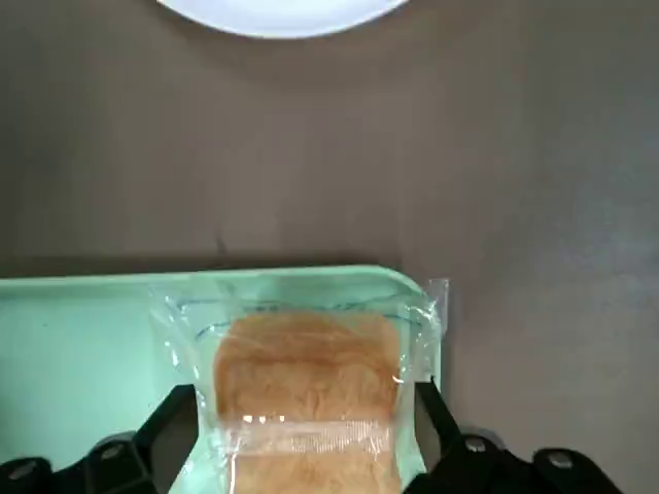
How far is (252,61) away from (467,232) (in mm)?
127

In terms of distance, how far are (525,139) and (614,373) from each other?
12.9cm

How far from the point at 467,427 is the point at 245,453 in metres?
0.115

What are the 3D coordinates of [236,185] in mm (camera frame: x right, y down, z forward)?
(-45, -30, 188)

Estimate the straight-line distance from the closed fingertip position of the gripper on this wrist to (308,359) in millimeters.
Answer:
20

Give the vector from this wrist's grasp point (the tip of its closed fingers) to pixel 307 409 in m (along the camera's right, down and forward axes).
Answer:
(-0.002, 0.015, 0.016)

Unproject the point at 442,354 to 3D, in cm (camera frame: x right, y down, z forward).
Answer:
(5.7, 5.4, 20.3)

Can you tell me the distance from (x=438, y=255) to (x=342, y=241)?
0.047 meters

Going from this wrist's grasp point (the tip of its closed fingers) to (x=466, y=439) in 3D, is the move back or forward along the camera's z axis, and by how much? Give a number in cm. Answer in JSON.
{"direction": "back", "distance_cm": 5.6}

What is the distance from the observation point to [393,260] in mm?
194

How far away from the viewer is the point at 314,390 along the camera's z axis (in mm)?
173

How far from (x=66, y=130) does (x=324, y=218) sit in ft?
0.418

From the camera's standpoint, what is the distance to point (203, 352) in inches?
7.86

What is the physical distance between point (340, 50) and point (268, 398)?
0.156 m

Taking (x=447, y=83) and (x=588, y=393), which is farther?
(x=588, y=393)

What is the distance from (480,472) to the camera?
0.088 m

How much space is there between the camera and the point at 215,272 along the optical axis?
0.632 ft

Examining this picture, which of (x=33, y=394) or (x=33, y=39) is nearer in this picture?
(x=33, y=39)

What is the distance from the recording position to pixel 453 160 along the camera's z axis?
0.185 m

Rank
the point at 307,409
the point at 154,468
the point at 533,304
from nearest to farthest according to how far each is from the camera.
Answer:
the point at 154,468
the point at 307,409
the point at 533,304

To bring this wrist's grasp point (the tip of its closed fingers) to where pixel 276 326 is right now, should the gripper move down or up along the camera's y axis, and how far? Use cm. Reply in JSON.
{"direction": "up", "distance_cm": 1.9}

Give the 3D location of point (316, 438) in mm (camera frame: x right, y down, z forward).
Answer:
(-6, 82, 172)

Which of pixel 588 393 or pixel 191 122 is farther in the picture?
pixel 588 393

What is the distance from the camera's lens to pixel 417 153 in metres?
0.184

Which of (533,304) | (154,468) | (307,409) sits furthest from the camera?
(533,304)

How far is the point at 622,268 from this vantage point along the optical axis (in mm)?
193

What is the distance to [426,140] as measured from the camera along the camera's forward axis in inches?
7.20
